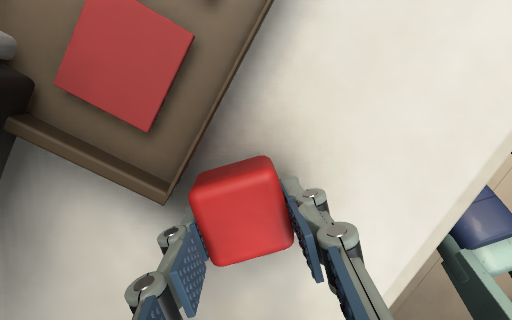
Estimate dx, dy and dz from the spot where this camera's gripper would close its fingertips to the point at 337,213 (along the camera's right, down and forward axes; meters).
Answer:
(0.062, 0.001, 0.026)

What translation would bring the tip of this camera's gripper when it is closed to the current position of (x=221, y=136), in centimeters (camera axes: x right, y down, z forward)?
(-1.6, -5.1, 0.8)

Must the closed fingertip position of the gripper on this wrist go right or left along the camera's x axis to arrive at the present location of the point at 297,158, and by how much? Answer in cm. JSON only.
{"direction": "right", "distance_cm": 3.3}

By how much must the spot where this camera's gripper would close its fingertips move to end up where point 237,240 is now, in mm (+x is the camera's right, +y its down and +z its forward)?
(-4, 7, -18)

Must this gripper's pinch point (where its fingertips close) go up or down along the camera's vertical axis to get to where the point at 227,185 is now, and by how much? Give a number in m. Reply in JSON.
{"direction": "up", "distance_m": 0.023}

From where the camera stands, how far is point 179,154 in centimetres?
15.8

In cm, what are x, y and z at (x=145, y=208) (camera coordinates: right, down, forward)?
(-7.3, 3.2, 18.6)

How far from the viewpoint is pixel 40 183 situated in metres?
0.178

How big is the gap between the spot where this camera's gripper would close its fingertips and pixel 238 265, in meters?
0.051

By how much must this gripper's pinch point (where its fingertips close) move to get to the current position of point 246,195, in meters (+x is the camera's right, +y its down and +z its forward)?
(0.001, -0.018, -0.024)

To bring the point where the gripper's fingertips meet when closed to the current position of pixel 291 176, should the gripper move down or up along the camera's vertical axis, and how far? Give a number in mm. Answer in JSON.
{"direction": "up", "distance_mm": 26}

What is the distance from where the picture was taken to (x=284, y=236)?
0.152 m

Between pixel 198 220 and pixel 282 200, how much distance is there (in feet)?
0.150

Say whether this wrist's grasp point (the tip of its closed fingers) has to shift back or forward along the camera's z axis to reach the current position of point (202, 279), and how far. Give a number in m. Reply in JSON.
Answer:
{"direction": "back", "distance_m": 0.026}

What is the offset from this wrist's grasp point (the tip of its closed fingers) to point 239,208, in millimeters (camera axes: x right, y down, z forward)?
(-3, -11, -22)

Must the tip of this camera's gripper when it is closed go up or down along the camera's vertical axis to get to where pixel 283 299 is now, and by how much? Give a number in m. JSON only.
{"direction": "down", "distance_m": 0.068}

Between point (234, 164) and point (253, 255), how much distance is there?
5.3 cm

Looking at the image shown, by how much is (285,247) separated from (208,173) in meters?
0.061

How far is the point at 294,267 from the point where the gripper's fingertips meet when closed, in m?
0.064

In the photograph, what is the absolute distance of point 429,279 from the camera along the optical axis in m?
1.152
